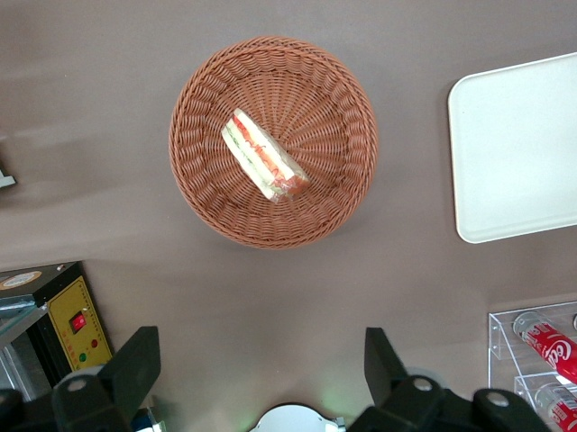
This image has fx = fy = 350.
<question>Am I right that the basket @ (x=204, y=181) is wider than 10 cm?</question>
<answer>Yes.</answer>
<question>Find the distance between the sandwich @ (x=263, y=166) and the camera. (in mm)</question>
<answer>About 445 mm.</answer>
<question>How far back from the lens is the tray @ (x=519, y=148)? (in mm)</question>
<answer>Estimated at 541 mm.</answer>
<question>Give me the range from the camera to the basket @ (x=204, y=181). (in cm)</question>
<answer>About 53.4 cm.</answer>
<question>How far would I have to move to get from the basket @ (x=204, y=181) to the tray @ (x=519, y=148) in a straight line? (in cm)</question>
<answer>49.1 cm or so.</answer>
